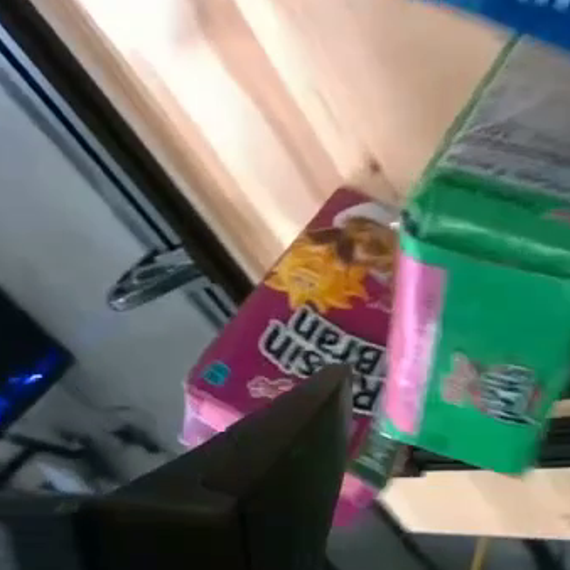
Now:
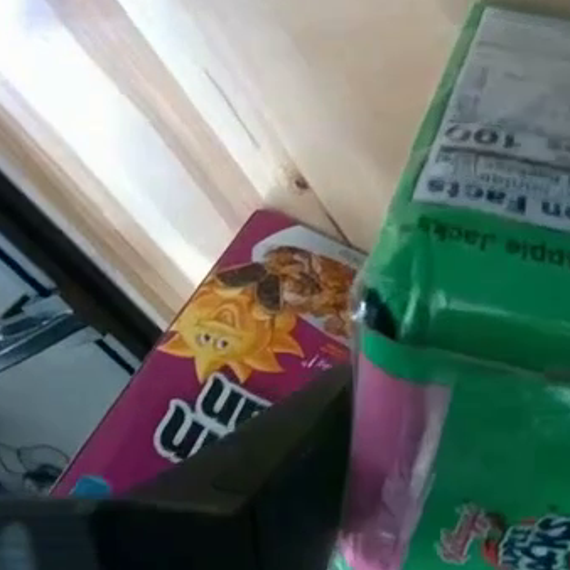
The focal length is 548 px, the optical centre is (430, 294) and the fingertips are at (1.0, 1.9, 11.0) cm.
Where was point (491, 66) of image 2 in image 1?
[509, 83]
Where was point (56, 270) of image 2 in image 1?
[182, 230]
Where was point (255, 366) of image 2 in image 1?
[333, 303]
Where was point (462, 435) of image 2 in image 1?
[455, 303]
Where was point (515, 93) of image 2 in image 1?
[521, 101]
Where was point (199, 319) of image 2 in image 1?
[293, 265]
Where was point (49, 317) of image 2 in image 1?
[174, 266]
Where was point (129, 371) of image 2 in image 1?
[220, 321]
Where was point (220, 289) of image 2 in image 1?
[308, 245]
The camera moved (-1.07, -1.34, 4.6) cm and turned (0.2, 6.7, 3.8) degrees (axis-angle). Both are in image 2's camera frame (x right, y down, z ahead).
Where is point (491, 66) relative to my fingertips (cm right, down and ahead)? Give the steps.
Match in image 1: (509, 83)
Lens distortion: small
Corrected for the turn = (509, 83) rotated by (-0.2, -6.7, -3.8) degrees = (430, 84)
Disparity in x = 430 - 491 = -61 px
Pixels from centre = 430 - 430 = 0 px
Depth = (focal length × move right - pixels from centre × move ahead) / disparity = (548 × (-1.07) - 0 × 4.6) / (-61) = (-586.36 - 0) / (-61) = -586.36 / (-61) = 9.6 cm
Right of the camera = (x - centre x) × depth / focal length = (491 - 430) × 9.6 / 548 = 1.1 cm
Down from the camera = (y - centre y) × depth / focal length = (66 - 294) × 9.6 / 548 = -4.0 cm
From the fingertips = (right, down, depth) - fingertips = (1.1, -4.0, 9.6) - (1.0, 1.9, 11.0) = (0.1, -5.9, -1.4) cm
Between the fingers? no
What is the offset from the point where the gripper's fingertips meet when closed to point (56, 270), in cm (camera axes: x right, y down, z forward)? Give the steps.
Match in image 1: (182, 230)
Lens distortion: too large to triangulate
Estimated depth ≈ 22.6 cm
Right of the camera ≈ -15.6 cm
Down from the camera ≈ -1.0 cm
From the fingertips = (right, down, depth) - fingertips = (-15.6, -1.0, 22.6) - (1.0, 1.9, 11.0) = (-16.6, -2.9, 11.6) cm
Between the fingers? no
